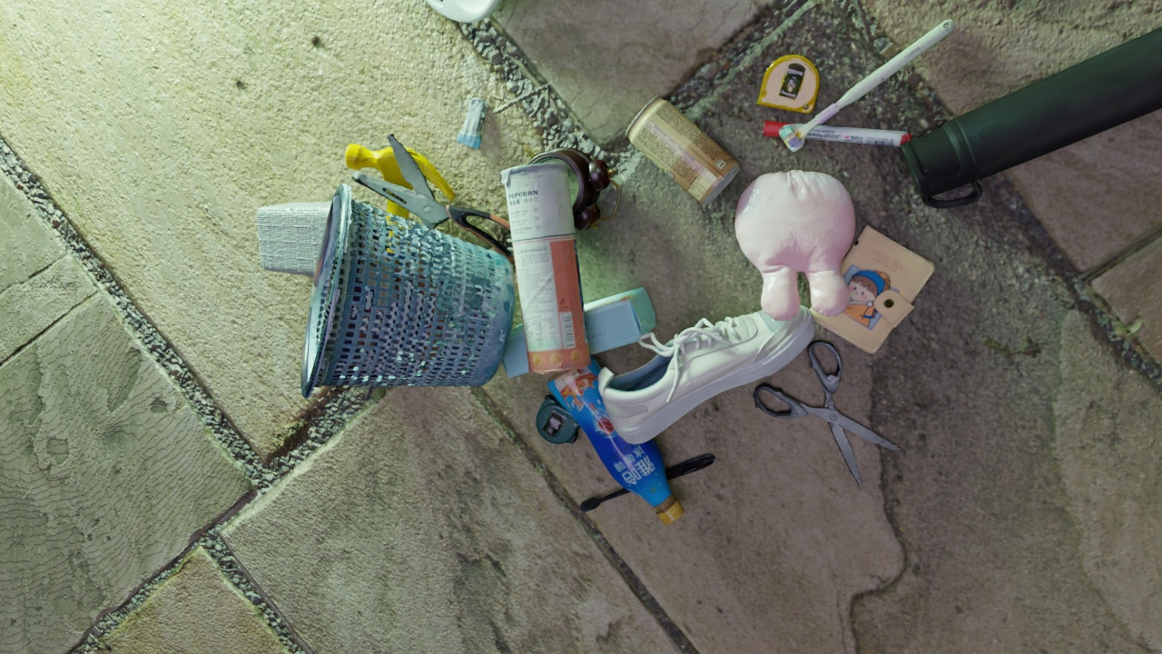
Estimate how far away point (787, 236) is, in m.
0.83
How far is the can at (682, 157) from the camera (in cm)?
88.2
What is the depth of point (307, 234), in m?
0.98
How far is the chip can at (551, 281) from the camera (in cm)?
87.9
